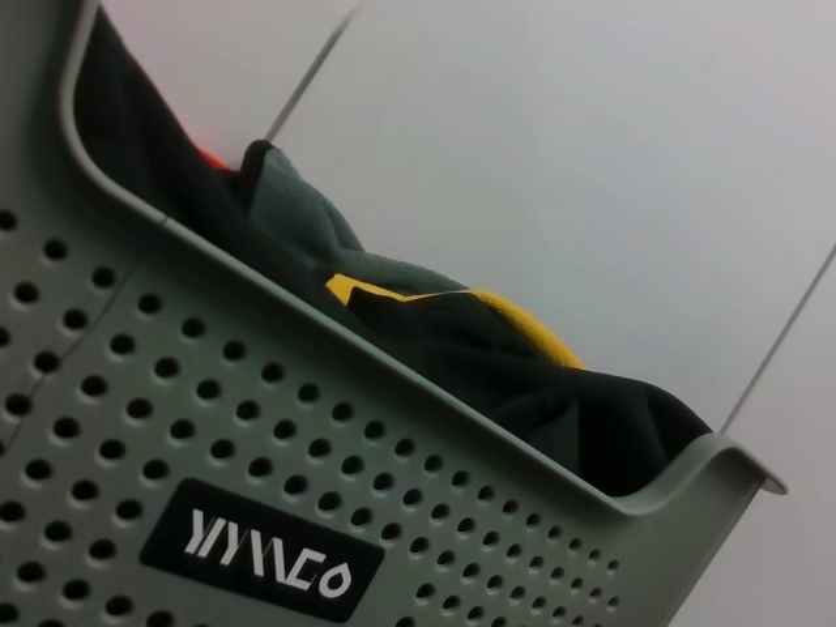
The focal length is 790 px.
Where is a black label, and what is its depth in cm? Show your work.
Pixel: (218, 538)
Edge pixels: (247, 594), (278, 511)
Apparent span = √((278 − 247)² + (594 − 511)²) = 89 px
Physical span ≈ 2.0 cm
Distance from the camera = focal length × physical span / apparent span = 790 × 2.0 / 89 = 17.8 cm
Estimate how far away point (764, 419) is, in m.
0.626
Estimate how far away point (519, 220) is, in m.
0.494
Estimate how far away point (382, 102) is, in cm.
44.0
